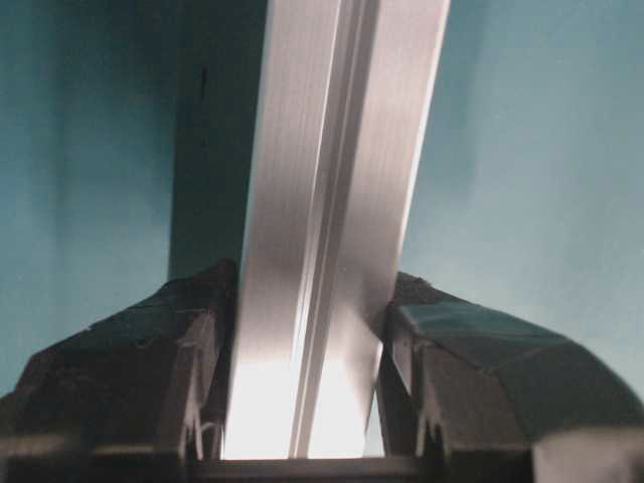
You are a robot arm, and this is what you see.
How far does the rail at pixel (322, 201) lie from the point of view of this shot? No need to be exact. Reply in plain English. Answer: I'd say 12 cm.
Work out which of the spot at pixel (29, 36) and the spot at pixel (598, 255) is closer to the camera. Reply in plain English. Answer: That would be the spot at pixel (29, 36).
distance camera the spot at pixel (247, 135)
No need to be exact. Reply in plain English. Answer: It's roughly 17 cm from the lens.
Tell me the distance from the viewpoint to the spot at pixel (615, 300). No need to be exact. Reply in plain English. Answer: It's about 19 cm away.
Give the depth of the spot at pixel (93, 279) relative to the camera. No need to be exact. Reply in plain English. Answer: It's 18 cm away.
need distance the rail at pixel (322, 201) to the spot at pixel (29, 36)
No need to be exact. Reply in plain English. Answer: The distance is about 9 cm.
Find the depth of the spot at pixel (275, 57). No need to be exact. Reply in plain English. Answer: 11 cm.
